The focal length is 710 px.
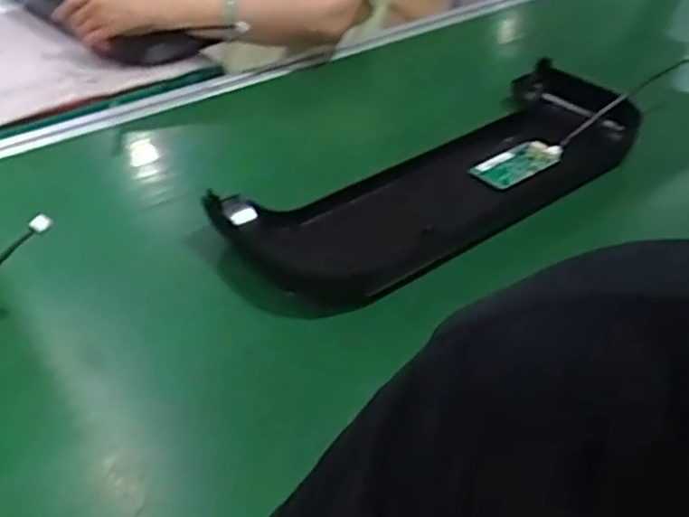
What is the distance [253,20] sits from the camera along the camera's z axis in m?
0.969

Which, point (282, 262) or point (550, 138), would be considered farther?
point (550, 138)

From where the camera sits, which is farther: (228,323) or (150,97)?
(150,97)

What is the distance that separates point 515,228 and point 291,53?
468 mm

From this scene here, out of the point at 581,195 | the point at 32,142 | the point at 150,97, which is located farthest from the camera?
the point at 150,97

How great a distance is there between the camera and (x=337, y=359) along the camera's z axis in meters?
0.622

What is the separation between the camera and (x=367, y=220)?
72.9 centimetres

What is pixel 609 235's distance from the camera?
728mm

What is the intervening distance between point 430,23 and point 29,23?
64.0 cm

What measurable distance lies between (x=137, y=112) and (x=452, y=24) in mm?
577

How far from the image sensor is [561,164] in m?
0.789

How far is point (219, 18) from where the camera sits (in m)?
0.949

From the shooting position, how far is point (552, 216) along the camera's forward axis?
28.82 inches

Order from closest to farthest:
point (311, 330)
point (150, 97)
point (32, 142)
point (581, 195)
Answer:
point (311, 330), point (581, 195), point (32, 142), point (150, 97)

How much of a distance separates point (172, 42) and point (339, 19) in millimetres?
233

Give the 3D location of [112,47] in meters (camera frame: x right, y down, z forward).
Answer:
(-0.317, -0.289, 0.978)

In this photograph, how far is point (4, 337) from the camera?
1.969 ft

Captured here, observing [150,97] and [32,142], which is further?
[150,97]

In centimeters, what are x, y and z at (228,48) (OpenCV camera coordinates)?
(-16.1, -29.2, 99.2)

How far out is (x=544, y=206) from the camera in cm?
74.5

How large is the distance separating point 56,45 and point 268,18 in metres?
0.331

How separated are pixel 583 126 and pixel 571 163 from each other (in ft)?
0.200

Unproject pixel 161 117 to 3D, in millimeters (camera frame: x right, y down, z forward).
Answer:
(-237, -183, 926)
